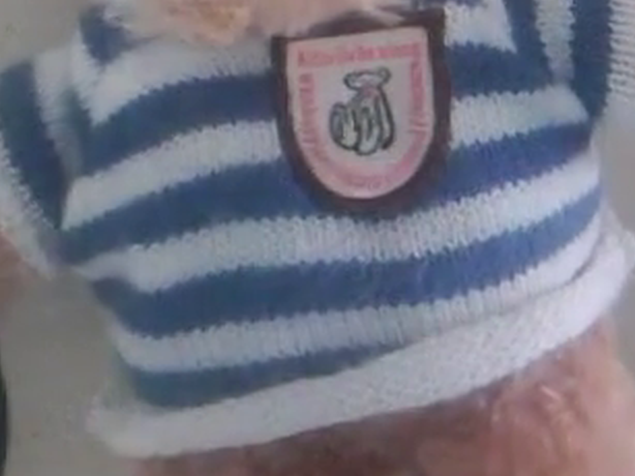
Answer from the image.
Could you check which is nearer to the camera, the surface at (61, 332) or the chest badge at (360, 108)?

chest badge at (360, 108)

I'd like the distance from the camera to the surface at (100, 125). (Unit: cm)

20.2

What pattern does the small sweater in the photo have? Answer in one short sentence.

It has blue and white horizontal stripes.

How far off is the surface at (29, 388) from whoever took this picture (cm)?

27.3

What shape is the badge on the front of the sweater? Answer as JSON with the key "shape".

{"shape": "shield"}

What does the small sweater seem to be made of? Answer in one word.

Yarn

Give me the depth of the surface at (507, 65). (Unit: cm)

19.5

